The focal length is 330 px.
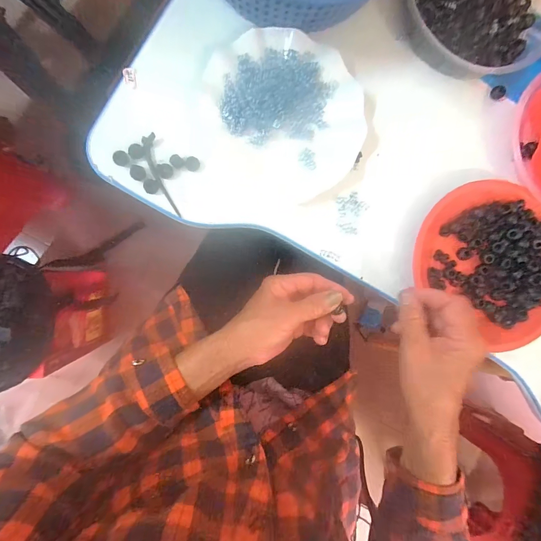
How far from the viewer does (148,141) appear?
367 millimetres

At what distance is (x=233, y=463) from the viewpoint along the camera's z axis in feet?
1.037

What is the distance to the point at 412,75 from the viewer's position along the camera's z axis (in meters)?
0.430

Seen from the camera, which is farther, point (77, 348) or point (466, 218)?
point (77, 348)

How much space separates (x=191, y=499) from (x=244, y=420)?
110 mm

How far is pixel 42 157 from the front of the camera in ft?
2.820

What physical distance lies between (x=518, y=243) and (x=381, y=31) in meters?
0.300

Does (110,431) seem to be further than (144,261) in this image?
No

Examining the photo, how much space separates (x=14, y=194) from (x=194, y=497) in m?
0.891

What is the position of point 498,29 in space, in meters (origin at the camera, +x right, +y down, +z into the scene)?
(0.271, -0.287, 0.398)

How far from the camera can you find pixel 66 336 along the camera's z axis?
0.719 m

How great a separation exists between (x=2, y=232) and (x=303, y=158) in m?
0.841

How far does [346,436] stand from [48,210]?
0.937m

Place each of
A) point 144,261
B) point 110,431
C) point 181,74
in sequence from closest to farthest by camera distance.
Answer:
1. point 110,431
2. point 181,74
3. point 144,261

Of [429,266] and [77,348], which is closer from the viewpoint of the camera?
[429,266]

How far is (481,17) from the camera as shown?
393mm

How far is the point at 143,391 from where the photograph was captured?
0.320 metres

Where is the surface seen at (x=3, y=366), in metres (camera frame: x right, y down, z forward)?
(-0.474, 0.171, 0.592)

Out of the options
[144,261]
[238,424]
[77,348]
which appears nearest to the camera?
[238,424]

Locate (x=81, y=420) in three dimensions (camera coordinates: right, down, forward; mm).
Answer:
(-176, 139, 310)

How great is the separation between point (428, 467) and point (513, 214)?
0.293 meters

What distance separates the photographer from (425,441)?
0.979 ft

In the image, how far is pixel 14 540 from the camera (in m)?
0.202
